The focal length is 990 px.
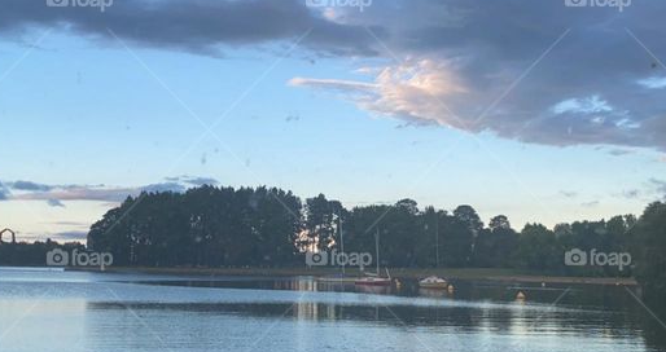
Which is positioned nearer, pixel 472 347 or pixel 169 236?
pixel 169 236

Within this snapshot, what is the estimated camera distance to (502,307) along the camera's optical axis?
18.0 meters

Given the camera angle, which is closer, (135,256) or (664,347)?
(135,256)

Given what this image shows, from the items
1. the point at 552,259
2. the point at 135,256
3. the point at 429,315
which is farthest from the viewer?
the point at 429,315

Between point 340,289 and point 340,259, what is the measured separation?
6.58 m

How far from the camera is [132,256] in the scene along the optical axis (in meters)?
7.27

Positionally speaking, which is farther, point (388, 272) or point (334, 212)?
point (388, 272)

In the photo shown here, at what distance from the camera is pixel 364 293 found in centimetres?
1636

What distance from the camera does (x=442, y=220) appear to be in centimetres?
633

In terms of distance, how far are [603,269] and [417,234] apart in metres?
1.50

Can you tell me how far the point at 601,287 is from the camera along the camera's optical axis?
7241 mm

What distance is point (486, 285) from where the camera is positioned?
10.1 metres

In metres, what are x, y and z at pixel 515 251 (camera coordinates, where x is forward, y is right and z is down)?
(6.18, 1.13, 0.47)

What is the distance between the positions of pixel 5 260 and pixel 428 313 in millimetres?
11765

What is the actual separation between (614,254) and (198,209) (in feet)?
10.2

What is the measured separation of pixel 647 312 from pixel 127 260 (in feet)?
12.5

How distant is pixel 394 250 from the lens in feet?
23.9

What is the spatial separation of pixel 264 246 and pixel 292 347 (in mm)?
2731

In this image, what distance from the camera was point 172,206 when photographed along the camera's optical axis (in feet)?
22.6

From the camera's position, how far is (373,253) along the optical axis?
7.34 meters

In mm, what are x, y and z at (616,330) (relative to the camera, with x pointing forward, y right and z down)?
(10993, 3141, 1720)

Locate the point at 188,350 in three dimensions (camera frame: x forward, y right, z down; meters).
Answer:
(10.49, -1.54, 1.86)

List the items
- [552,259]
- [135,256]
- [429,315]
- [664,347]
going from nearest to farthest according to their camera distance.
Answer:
[552,259] < [135,256] < [664,347] < [429,315]
